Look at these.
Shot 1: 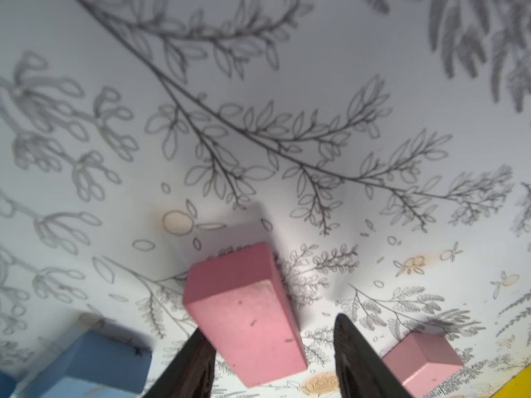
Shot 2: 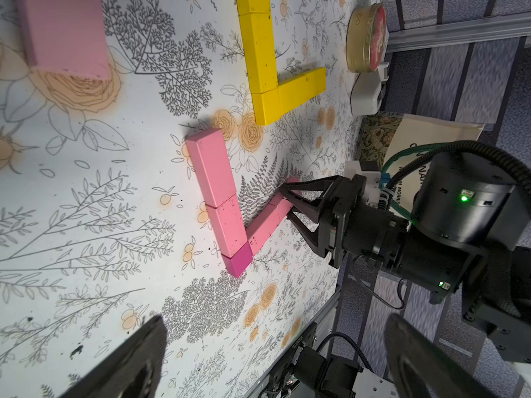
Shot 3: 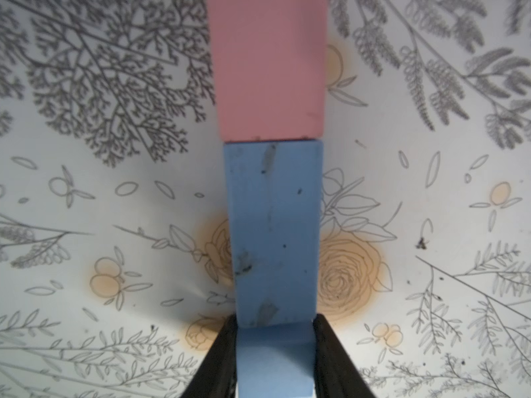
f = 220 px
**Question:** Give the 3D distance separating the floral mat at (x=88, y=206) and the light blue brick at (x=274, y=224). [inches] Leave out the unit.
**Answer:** 2.5

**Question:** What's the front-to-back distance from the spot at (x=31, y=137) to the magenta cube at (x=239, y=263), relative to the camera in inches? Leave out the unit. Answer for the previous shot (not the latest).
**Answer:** 5.3

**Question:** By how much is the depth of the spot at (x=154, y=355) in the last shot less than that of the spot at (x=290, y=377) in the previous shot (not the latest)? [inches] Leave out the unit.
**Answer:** 15.1

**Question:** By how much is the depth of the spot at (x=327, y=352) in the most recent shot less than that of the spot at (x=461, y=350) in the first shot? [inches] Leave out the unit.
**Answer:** 2.8

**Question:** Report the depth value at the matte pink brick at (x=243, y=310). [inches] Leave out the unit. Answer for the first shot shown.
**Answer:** 2.9

